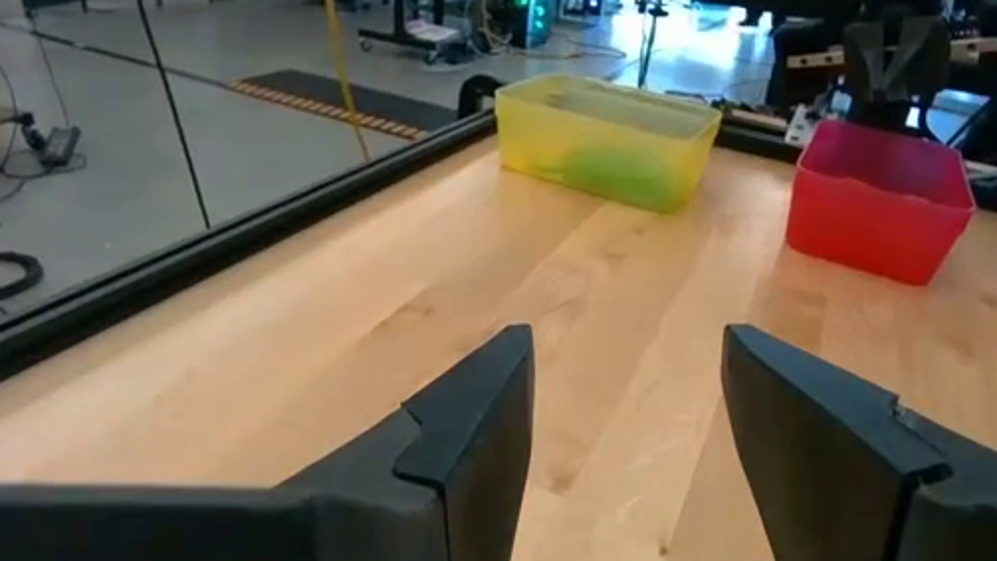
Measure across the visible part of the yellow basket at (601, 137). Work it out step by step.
Real size: about 18.5 cm
Edge pixels: (496, 111), (703, 163)
Size in pixels = sqrt((703 - 496)^2 + (163 - 111)^2) = 213 px
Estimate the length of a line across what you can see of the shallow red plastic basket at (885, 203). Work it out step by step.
Real size: about 11.9 cm
Edge pixels: (796, 177), (964, 225)
Size in pixels = sqrt((964 - 796)^2 + (225 - 177)^2) = 175 px
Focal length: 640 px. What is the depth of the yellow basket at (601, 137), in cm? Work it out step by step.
Distance = focal length * real size / size in pixels = 640 * 18.5 / 213 = 55.6 cm
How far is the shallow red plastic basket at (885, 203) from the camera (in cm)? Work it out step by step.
Distance = focal length * real size / size in pixels = 640 * 11.9 / 175 = 43.5 cm
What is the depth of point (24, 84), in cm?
273.2
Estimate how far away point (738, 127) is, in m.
0.717
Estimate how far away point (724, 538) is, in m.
0.254
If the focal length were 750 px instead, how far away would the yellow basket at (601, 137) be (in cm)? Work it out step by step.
Distance = focal length * real size / size in pixels = 750 * 18.5 / 213 = 65.1 cm
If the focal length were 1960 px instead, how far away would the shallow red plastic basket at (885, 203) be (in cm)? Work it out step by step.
Distance = focal length * real size / size in pixels = 1960 * 11.9 / 175 = 133.3 cm
